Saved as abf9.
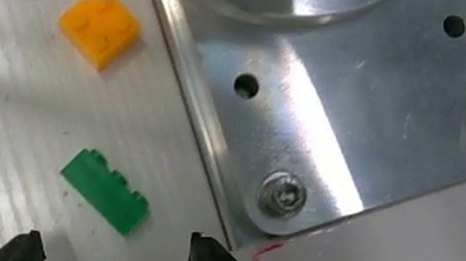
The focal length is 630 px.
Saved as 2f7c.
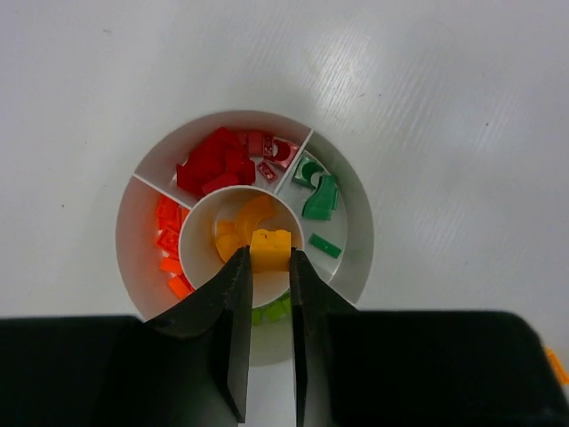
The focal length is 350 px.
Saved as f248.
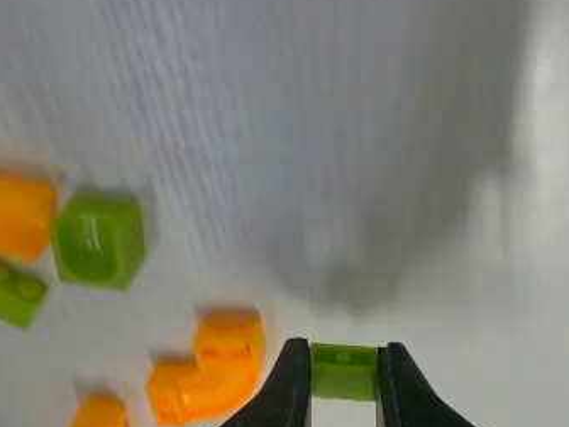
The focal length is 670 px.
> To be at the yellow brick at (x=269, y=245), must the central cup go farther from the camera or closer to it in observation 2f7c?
closer
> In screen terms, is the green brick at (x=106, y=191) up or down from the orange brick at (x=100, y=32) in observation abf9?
down
